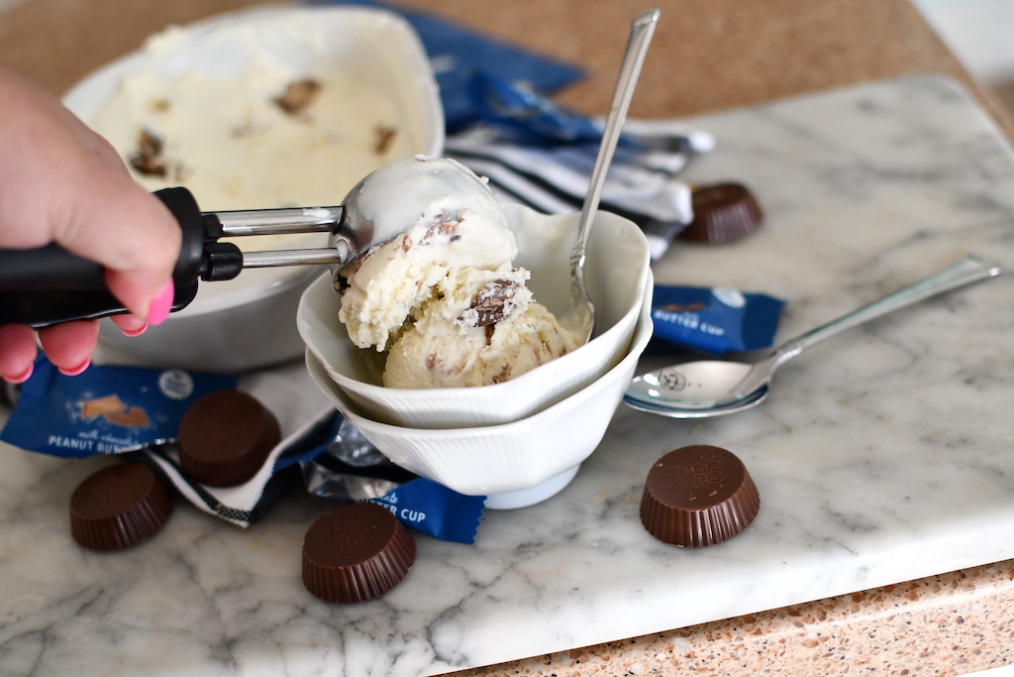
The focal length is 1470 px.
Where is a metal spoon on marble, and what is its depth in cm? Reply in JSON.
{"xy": [755, 379], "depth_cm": 44.9}
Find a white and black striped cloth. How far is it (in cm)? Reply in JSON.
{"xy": [573, 166], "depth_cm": 57.1}
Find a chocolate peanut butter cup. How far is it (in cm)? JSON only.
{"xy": [698, 497], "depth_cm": 40.2}
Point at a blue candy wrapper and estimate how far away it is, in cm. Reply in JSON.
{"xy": [387, 485], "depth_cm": 43.3}
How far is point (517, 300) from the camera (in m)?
0.398
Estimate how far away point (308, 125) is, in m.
0.596
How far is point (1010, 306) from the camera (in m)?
0.469
